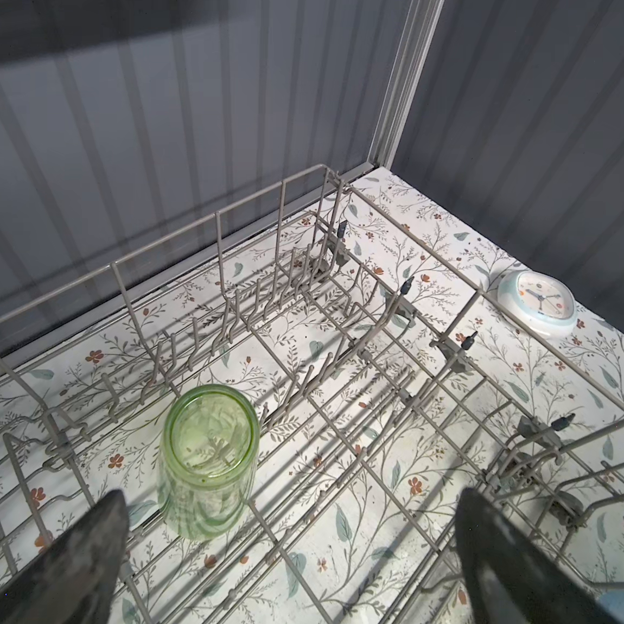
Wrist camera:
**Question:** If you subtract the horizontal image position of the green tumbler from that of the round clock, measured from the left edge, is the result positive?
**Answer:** yes

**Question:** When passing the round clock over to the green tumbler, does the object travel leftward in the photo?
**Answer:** yes

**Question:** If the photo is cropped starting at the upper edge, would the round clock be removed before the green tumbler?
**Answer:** yes

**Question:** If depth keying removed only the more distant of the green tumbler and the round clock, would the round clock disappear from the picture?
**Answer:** yes

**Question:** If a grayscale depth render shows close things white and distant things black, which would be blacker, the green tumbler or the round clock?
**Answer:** the round clock

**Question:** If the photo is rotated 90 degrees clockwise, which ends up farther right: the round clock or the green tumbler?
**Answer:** the round clock

